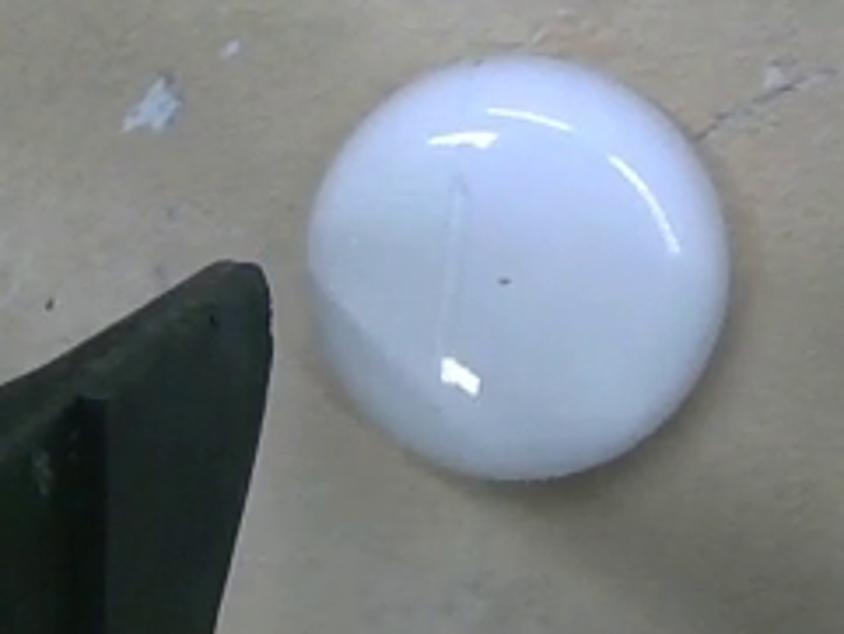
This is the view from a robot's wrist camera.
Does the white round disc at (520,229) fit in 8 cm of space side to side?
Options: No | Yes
Yes
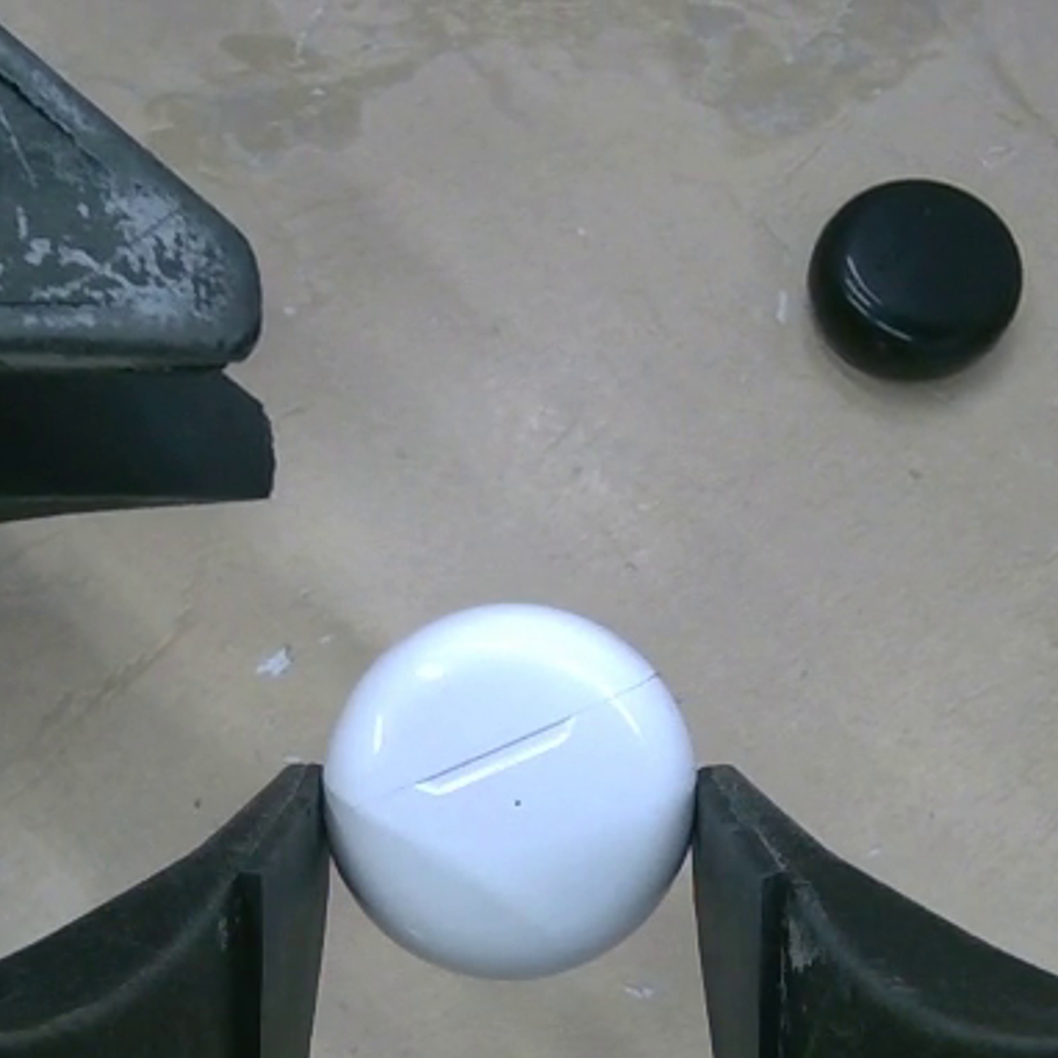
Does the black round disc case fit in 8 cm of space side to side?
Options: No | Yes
Yes
